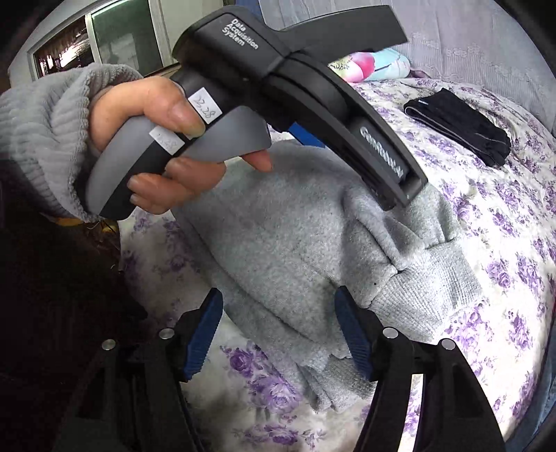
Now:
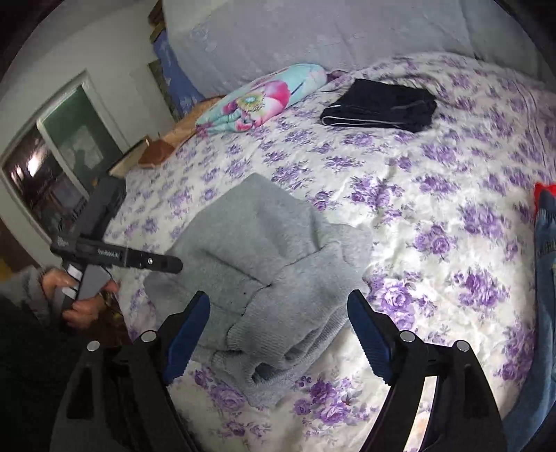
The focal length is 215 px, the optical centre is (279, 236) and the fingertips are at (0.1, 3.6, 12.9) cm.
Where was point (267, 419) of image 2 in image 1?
[322, 424]
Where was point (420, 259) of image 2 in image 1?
[489, 285]
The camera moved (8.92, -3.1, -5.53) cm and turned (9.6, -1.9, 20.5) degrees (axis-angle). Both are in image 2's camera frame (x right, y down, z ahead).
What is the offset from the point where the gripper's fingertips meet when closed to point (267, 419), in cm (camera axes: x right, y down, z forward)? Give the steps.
Same point in image 1: (322, 424)
Lens distortion: too large to triangulate
Depth by eye ~ 12.8 cm
Right of the camera ~ -1.0 cm
Down from the camera ~ 15.0 cm
Offset = (right, down, depth) - fingertips = (-1.0, 15.0, 12.8) - (0.1, 3.6, 12.9) = (-1.1, 11.4, -0.1) cm
Between the fingers? no
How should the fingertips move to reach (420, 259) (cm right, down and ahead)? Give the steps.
Same point in image 1: (489, 285)
Lens distortion: too large to triangulate
Depth by eye ~ 17.8 cm
Right of the camera ~ 13.9 cm
Down from the camera ~ 2.2 cm
Offset = (right, down, depth) - fingertips = (13.9, 2.2, 17.8) - (0.1, 3.6, 12.9) = (13.8, -1.4, 4.9) cm
Between the fingers? no
